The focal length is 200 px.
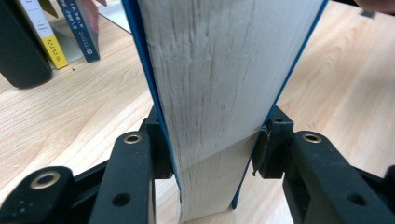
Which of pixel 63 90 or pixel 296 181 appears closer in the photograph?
pixel 296 181

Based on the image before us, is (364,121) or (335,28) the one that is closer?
(364,121)

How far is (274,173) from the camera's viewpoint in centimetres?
8.7

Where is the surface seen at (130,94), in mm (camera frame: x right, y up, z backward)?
(-71, 18, -213)

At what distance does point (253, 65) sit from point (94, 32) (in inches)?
11.62

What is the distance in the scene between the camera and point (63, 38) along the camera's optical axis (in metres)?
0.283

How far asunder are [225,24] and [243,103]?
2.8cm

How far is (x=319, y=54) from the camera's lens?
0.271m

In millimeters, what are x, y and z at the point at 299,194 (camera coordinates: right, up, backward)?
(36, -29, -72)

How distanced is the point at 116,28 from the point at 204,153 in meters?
0.302

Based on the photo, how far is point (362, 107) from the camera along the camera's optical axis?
20.6cm

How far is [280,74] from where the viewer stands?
0.202 feet

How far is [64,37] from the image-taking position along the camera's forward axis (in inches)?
11.22

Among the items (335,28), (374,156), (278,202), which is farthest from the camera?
(335,28)

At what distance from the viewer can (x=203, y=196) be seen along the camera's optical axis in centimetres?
10.4

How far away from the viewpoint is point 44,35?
210 mm

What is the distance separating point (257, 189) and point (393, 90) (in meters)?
0.209

